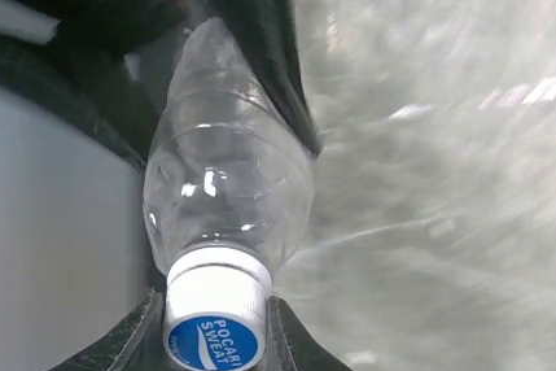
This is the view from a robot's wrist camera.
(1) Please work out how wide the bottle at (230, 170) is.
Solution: 6.0 cm, roughly.
